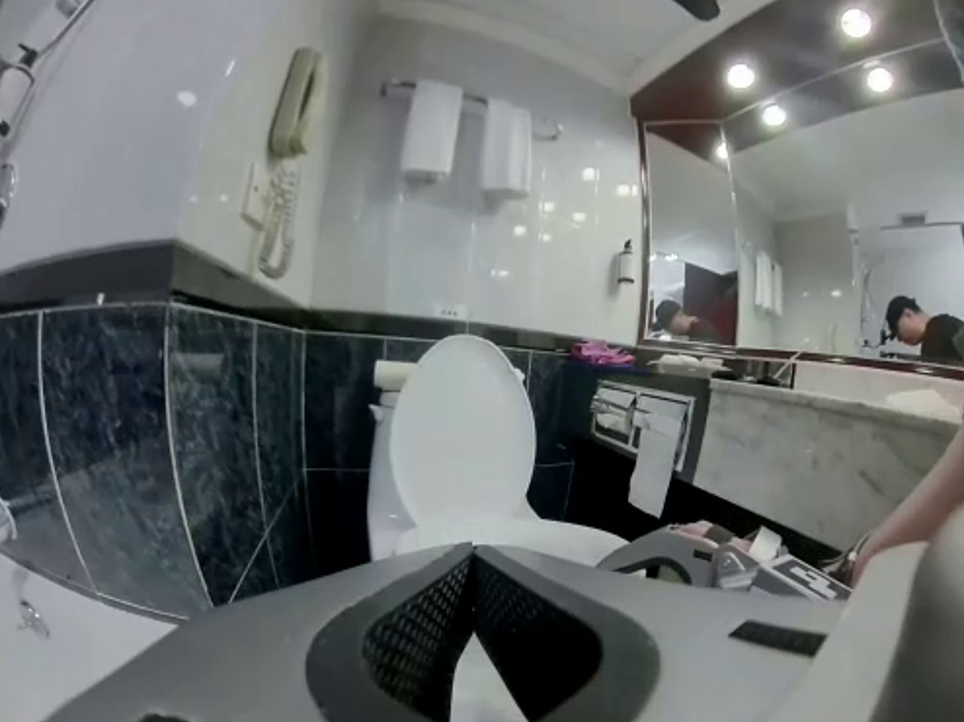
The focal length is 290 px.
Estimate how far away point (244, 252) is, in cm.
34.8
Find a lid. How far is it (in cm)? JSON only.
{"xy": [463, 430], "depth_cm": 69.5}
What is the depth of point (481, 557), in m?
0.094
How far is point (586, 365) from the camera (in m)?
0.888
